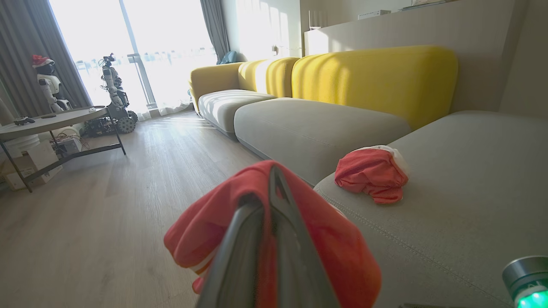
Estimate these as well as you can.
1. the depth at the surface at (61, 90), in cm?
Estimated at 240.9 centimeters.
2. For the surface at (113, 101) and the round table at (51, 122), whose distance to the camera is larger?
The surface at (113, 101) lies farther out.
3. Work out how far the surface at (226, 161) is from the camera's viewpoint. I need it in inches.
Depth: 63.3 inches.
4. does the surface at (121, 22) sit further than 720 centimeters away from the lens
no
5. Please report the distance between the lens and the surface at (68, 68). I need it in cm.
Depth: 255.1 centimeters.
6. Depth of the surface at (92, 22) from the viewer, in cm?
It's 278.3 centimeters away.
